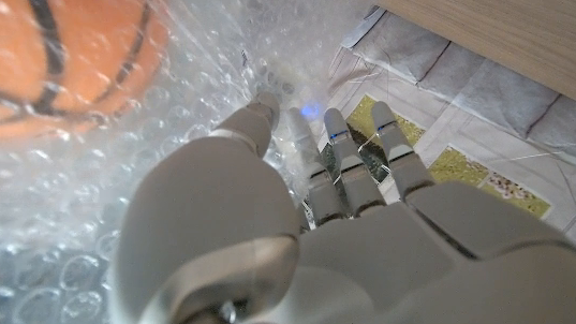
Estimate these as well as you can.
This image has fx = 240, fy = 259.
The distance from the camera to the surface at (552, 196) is 30 cm.
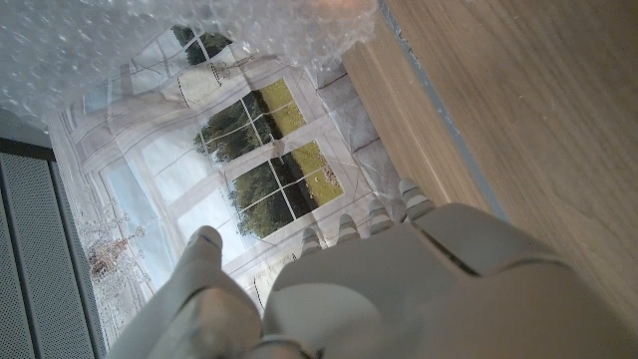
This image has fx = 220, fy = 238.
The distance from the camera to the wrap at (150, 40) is 71 cm.
